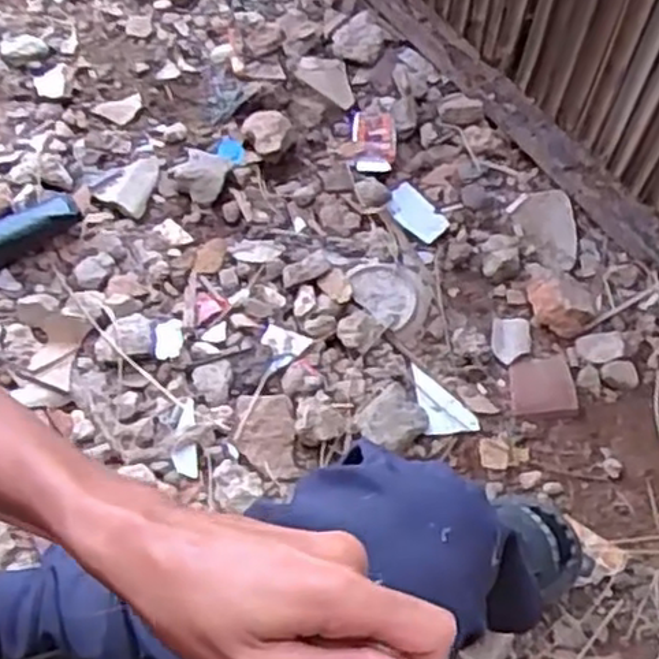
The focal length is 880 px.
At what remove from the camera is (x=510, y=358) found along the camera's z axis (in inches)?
47.99

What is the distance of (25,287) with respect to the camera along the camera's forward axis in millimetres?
1271

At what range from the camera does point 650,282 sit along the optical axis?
128.7cm

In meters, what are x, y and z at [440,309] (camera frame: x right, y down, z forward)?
(0.159, -0.028, 1.264)

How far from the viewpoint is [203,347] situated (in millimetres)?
1214

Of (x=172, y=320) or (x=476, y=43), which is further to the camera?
(x=476, y=43)

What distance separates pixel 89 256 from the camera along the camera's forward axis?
130.3 centimetres

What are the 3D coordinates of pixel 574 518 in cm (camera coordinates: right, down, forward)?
(30.6, 23.6, 109.6)

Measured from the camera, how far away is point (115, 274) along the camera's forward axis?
4.210 ft

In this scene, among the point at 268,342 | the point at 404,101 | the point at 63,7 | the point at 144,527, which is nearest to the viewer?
the point at 144,527

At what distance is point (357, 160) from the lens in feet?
4.57

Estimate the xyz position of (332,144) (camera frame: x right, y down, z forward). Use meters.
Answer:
(0.005, -0.302, 1.449)

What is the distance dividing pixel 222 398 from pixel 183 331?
4.94 inches

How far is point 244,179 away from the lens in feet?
4.53

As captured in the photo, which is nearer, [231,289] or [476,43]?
[231,289]

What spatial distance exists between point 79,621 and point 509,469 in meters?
0.71

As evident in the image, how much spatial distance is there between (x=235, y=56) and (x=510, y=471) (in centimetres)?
86.2

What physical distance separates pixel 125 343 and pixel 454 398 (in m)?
0.45

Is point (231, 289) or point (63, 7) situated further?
point (63, 7)

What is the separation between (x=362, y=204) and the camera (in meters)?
1.36

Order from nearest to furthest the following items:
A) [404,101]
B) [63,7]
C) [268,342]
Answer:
1. [268,342]
2. [404,101]
3. [63,7]

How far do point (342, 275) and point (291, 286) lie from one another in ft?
0.24

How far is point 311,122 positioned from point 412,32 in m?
0.26
